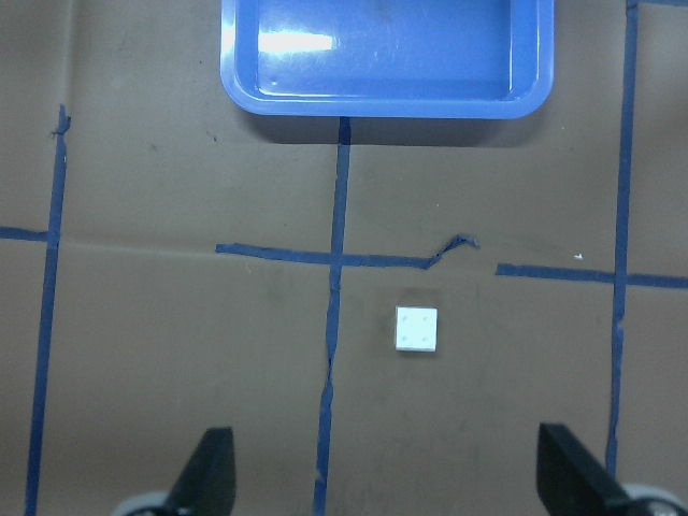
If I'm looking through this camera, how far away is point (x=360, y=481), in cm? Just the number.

41.1

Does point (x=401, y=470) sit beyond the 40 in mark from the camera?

No.

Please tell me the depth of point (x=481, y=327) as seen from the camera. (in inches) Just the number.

16.4

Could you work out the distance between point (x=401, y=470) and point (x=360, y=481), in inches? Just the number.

1.4

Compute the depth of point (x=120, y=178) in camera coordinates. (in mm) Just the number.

421

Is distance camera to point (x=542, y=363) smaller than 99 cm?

Yes.

